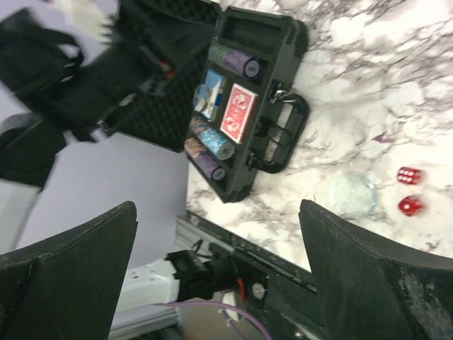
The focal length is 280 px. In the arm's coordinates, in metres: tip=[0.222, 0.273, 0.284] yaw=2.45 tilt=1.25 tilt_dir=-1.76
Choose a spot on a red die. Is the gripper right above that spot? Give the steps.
Red die: pixel (408, 175)
Where the gripper would land: (428, 203)
Error right in the image ~ -0.010 m
Error up in the image ~ 0.031 m
Image right, in the arm's axes = (cos(yaw), sin(yaw)) = (cos(2.45), sin(2.45)) = (-0.770, 0.638)
Image up, in the arm's axes = (-sin(yaw), cos(yaw)) = (-0.638, -0.770)
Move = error right * image right + error up * image up = -0.010 * (-0.770, 0.638) + 0.031 * (-0.638, -0.770) = (-0.012, -0.030) m
Target = tip + move = (0.222, 0.273) + (-0.012, -0.030) = (0.210, 0.243) m
Length of the move = sqrt((-0.012)**2 + (-0.030)**2) = 0.032 m
Lined up (within 0.02 m)? 0.032 >= 0.02, so no
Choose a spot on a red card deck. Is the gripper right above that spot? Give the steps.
Red card deck: pixel (241, 102)
Where the gripper would land: (428, 203)
Error right in the image ~ -0.241 m
Error up in the image ~ 0.177 m
Image right, in the arm's axes = (cos(yaw), sin(yaw)) = (cos(2.45), sin(2.45)) = (-0.770, 0.638)
Image up, in the arm's axes = (-sin(yaw), cos(yaw)) = (-0.638, -0.770)
Move = error right * image right + error up * image up = -0.241 * (-0.770, 0.638) + 0.177 * (-0.638, -0.770) = (0.073, -0.290) m
Target = tip + move = (0.222, 0.273) + (0.073, -0.290) = (0.295, -0.017) m
Length of the move = sqrt(0.073**2 + (-0.290)**2) = 0.299 m
Lined up (within 0.02 m)? 0.299 >= 0.02, so no
